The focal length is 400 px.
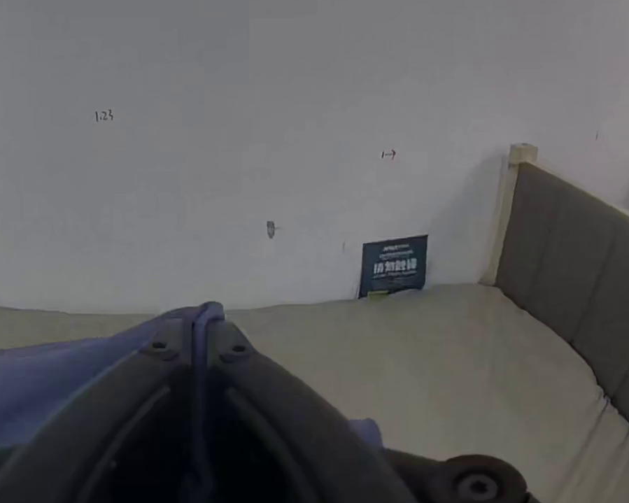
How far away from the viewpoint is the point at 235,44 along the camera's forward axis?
688 millimetres

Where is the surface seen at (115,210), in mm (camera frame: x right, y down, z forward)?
(-432, -77, 790)

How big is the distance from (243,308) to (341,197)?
13.74 inches

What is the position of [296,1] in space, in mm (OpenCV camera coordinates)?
(-14, -482, 676)

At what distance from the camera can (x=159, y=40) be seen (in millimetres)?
645

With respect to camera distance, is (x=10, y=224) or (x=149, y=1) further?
(x=10, y=224)

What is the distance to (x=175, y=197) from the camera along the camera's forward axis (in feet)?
2.653

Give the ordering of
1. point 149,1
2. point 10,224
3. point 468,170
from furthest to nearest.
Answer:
point 468,170 > point 10,224 > point 149,1

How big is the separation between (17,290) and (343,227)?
841 mm

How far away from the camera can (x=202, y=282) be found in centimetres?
92.3

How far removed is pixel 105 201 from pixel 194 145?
0.237 meters

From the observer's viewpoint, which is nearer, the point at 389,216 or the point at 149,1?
the point at 149,1

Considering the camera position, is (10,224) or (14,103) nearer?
(14,103)

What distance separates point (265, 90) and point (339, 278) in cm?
49.2

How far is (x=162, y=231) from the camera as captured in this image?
0.839 m

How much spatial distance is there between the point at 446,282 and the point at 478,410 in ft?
1.479

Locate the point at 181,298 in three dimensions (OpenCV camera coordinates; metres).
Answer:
(-0.314, 0.121, 0.931)

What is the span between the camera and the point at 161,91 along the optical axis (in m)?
0.695

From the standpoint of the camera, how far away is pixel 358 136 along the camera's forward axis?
84.3cm

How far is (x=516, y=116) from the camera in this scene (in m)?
0.921

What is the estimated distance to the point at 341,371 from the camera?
2.514 feet

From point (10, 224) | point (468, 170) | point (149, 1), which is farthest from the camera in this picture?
point (468, 170)

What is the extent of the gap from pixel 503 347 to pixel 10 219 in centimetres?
112.1
